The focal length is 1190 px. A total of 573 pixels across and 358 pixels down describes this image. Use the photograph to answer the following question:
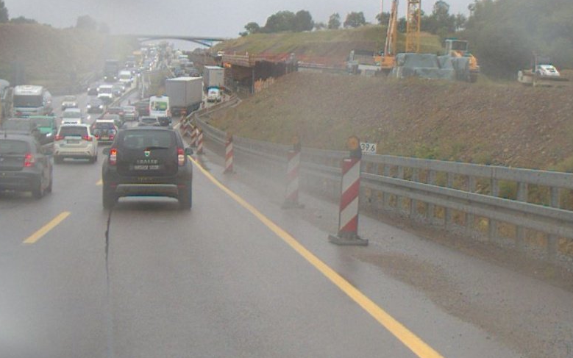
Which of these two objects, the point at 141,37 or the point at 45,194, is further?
the point at 45,194

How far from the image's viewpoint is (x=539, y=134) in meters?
38.5

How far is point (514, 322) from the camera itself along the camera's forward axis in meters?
10.2

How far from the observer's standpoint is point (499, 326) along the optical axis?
1007 cm

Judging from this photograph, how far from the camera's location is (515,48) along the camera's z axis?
17.0 meters

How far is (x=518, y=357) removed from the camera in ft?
28.2

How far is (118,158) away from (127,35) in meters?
2.28

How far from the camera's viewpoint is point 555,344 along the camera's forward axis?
9188mm

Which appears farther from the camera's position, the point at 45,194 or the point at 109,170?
the point at 45,194

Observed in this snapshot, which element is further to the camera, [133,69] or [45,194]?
[45,194]

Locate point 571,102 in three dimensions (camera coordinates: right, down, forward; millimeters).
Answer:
(9351, -2416, 40018)

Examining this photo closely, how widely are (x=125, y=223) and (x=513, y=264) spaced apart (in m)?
9.53

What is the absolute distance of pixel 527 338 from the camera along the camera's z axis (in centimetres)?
932

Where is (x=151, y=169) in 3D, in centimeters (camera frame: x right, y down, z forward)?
(-262, -18, 2284)

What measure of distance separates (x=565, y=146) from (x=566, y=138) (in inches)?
33.2

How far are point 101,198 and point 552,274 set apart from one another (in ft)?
35.4

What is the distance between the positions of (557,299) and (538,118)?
3002cm

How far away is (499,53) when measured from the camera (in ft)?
56.1

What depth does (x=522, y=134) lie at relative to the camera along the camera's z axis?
39777 mm

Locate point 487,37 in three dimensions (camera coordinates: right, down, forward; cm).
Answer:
(286, -194, 1723)

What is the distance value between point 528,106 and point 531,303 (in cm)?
3310
